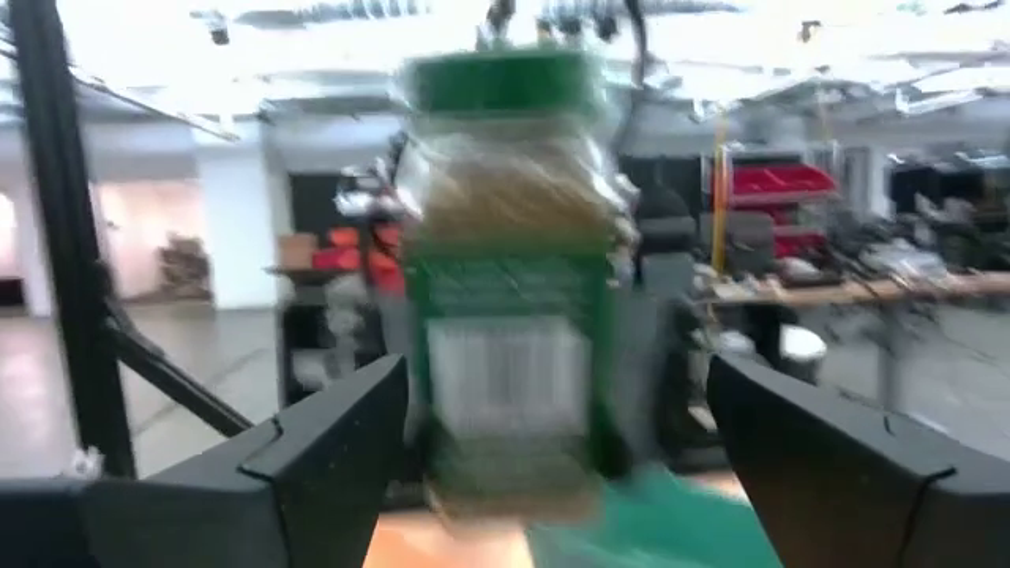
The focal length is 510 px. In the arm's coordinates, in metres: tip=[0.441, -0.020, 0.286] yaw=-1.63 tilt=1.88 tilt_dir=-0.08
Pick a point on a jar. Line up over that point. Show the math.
Jar: pixel (505, 317)
Spot straight below the gripper: (556, 372)
Error right in the picture: about -0.010 m
Error up in the picture: about 0.001 m
Picture right, in the arm's axes = (cos(yaw), sin(yaw)) = (cos(-1.63), sin(-1.63)) = (-0.059, -0.998)
Picture up, in the arm's axes = (-sin(yaw), cos(yaw)) = (0.998, -0.059)
Move = error right * picture right + error up * picture up = -0.010 * (-0.059, -0.998) + 0.001 * (0.998, -0.059) = (0.002, 0.010) m
Goal = tip + move = (0.441, -0.020) + (0.002, 0.010) = (0.443, -0.010) m
Length of the move = sqrt(0.002^2 + 0.010^2) = 0.010 m
Lined up to begin with (within 0.02 m)? 0.010 < 0.02, so yes
